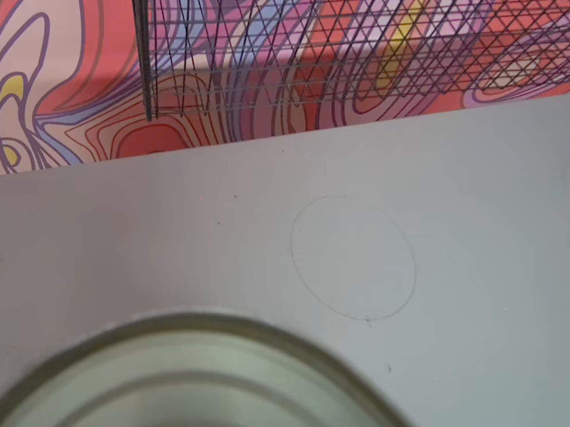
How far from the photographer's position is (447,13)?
468 millimetres

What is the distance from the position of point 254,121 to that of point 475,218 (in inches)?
12.96

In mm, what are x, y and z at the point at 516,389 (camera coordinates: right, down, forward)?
(90, 67, 193)

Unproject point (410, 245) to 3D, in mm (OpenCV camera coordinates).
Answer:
(58, 14, 213)

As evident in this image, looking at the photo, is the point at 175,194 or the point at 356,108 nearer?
the point at 175,194

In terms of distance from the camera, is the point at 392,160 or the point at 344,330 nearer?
the point at 344,330

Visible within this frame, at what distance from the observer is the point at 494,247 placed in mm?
225

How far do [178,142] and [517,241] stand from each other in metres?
0.376

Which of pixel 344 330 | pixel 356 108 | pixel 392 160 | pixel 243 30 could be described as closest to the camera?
pixel 344 330

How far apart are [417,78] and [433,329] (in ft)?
1.382

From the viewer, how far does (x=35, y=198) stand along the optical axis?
168 mm

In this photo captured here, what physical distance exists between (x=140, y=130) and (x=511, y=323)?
1.299ft

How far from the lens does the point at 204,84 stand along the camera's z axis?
426 mm

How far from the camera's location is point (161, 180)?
19.1 cm

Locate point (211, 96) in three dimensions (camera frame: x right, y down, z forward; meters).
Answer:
(-0.090, -0.133, 0.445)

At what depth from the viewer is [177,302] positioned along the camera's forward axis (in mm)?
166

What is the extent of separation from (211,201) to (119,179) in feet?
0.163

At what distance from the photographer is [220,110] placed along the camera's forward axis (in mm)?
468

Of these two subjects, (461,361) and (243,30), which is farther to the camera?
(243,30)

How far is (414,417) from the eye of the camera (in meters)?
0.176

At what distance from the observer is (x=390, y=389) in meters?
0.178

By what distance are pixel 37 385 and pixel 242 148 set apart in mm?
145

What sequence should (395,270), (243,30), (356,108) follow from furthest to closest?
(356,108) > (243,30) > (395,270)
